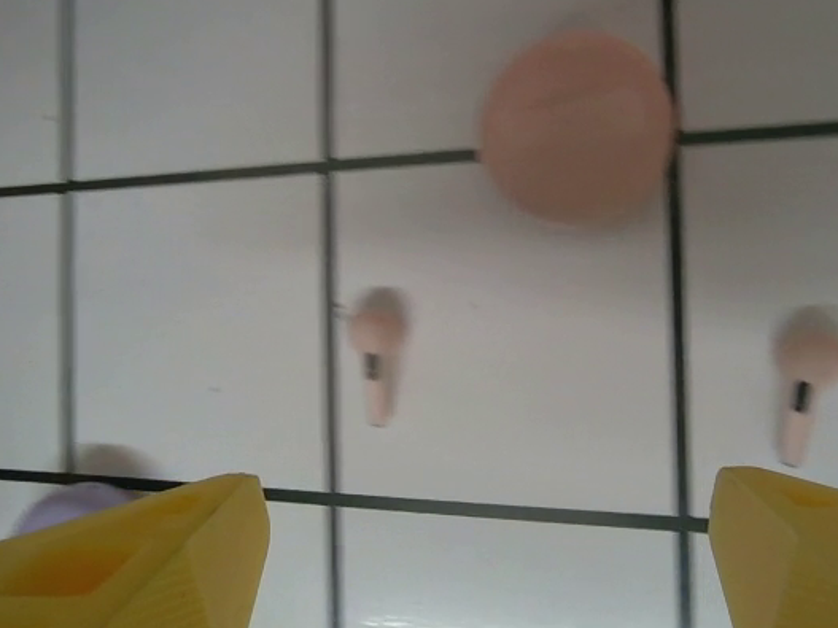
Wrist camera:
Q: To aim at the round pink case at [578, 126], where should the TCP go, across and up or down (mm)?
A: 25 millimetres right and 33 millimetres up should do it.
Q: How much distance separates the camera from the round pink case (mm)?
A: The camera is 166 millimetres from the round pink case.
